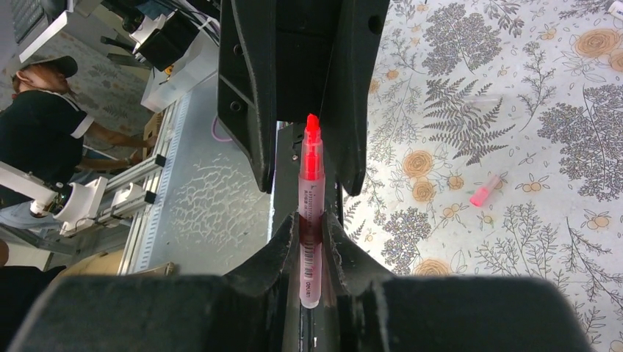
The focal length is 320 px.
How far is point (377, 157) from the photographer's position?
1.513 ft

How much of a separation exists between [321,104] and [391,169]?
27.0cm

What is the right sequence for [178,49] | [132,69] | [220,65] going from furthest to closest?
1. [132,69]
2. [178,49]
3. [220,65]

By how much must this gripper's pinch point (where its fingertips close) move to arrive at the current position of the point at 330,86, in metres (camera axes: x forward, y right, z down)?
(0.026, 0.009, -0.070)

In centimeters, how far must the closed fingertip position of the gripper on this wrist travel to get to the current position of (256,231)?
39.9

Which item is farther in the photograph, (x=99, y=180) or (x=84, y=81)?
(x=84, y=81)

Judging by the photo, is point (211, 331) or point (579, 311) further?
point (579, 311)

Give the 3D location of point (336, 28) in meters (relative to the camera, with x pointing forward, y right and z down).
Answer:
(0.169, 0.012, -0.081)

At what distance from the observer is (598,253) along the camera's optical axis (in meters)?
0.283

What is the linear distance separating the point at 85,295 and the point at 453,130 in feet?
1.434

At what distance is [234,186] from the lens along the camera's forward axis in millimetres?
616

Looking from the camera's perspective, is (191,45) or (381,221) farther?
(191,45)

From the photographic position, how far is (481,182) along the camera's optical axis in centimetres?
36.5

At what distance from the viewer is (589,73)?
34.9cm

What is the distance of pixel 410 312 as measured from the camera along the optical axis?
0.104 ft

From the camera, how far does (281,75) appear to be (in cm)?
17.9

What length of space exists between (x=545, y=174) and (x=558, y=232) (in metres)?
0.062

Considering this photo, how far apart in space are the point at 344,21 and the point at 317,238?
4.10 inches

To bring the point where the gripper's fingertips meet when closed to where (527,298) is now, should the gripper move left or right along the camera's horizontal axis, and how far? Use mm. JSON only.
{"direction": "right", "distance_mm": 23}

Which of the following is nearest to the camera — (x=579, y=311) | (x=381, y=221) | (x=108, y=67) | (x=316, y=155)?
(x=316, y=155)

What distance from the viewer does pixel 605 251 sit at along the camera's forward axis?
28.1cm

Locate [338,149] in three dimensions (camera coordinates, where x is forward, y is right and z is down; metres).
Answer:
(0.154, 0.011, -0.014)

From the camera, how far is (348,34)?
0.482 ft

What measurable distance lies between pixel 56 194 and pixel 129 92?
66.21 inches

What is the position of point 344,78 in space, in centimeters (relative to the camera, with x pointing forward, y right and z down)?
(14.8, 1.4, -4.7)

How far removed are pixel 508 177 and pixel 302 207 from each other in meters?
0.308

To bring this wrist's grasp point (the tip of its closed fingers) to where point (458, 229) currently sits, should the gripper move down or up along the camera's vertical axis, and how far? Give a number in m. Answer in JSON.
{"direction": "down", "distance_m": 0.039}
